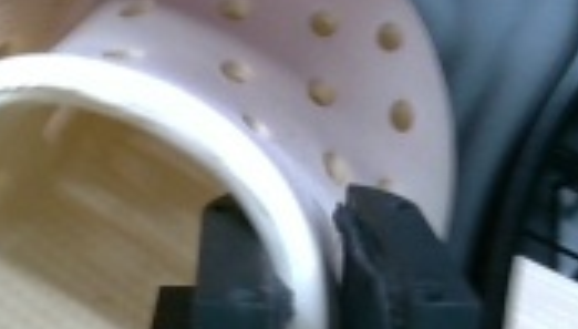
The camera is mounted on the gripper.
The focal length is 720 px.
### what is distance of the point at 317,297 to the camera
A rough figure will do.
About 9 centimeters.

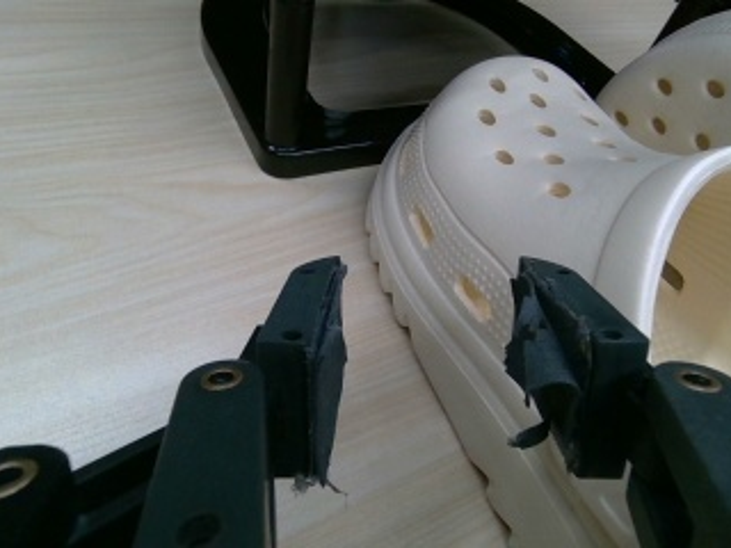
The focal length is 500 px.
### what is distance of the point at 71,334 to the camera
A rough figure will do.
About 17 centimeters.

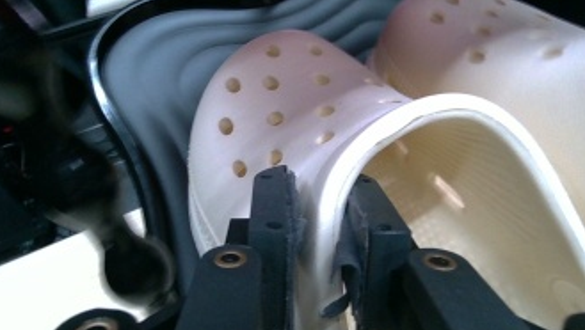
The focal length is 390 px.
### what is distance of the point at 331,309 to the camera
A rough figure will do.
About 8 centimeters.

